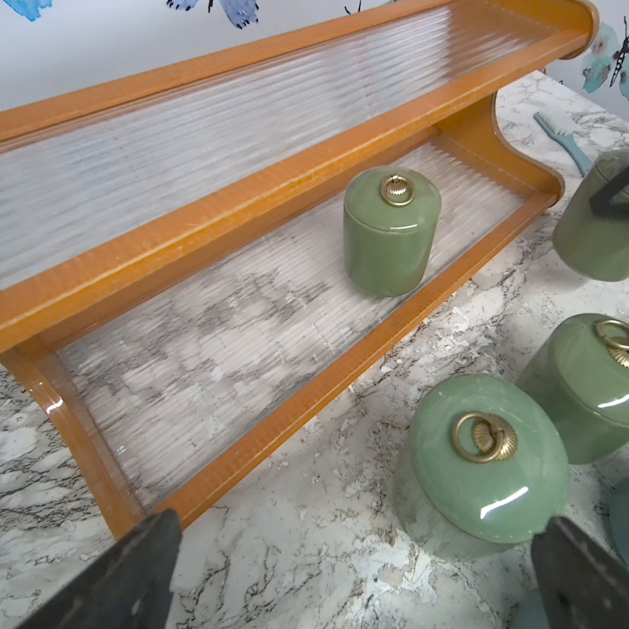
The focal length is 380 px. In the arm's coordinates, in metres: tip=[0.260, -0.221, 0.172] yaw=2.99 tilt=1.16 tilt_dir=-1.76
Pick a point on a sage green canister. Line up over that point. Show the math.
Sage green canister: at (608, 246)
Going straight down, the gripper lands at: (333, 596)
Offset right in the image ≈ 0.201 m
Offset up in the image ≈ 0.197 m
Image right, in the arm's axes = (cos(yaw), sin(yaw)) = (cos(2.99), sin(2.99)) = (-0.989, 0.151)
Image up, in the arm's axes = (-sin(yaw), cos(yaw)) = (-0.151, -0.989)
Move = offset right × image right + offset up × image up = 0.201 × (-0.989, 0.151) + 0.197 × (-0.151, -0.989) = (-0.229, -0.164) m
New position = tip + move = (0.260, -0.221) + (-0.229, -0.164) = (0.031, -0.385) m
Length of the move = √((-0.229)² + (-0.164)²) = 0.282 m
Lined up before the move (within 0.02 m)? 0.282 ≥ 0.02, so no
